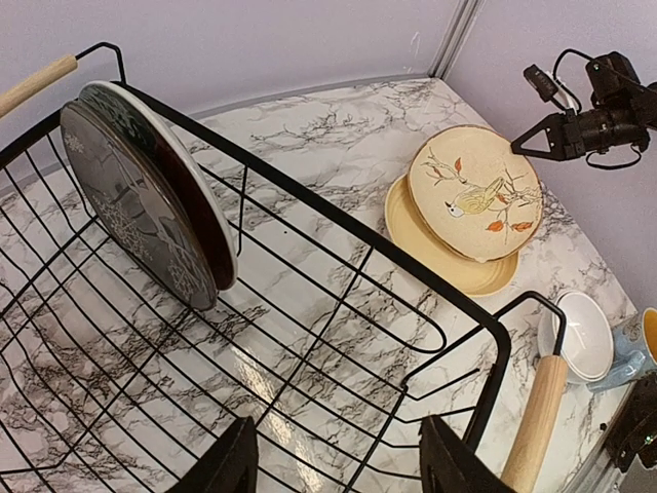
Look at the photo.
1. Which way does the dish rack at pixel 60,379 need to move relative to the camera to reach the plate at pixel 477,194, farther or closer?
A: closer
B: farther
B: farther
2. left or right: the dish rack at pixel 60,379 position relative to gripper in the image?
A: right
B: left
B: left
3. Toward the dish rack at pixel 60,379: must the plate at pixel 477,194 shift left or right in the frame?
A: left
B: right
A: left
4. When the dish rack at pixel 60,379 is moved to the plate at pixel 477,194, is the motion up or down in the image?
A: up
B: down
A: up
